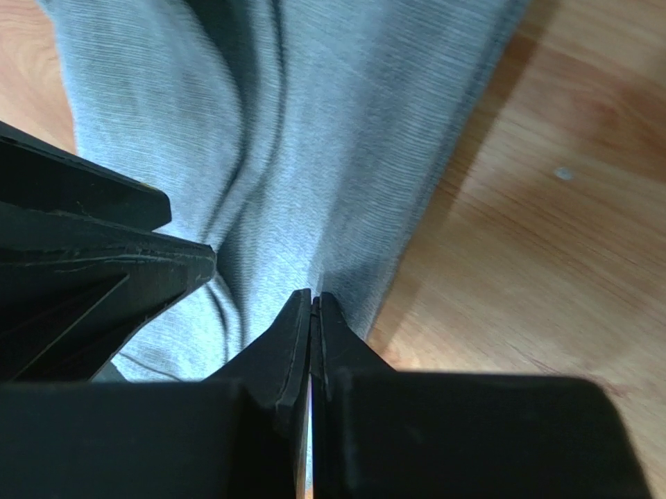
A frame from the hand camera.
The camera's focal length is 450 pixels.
How far off is point [370, 102] from whoever took this picture? Answer: Somewhere near 0.12 m.
How far from the camera would you say point [97, 283] is? Answer: Depth: 0.10 m.
What's the camera depth reading for point [55, 280]? Answer: 0.09 m.
Point [245, 265] — depth? Answer: 0.18 m, roughly.
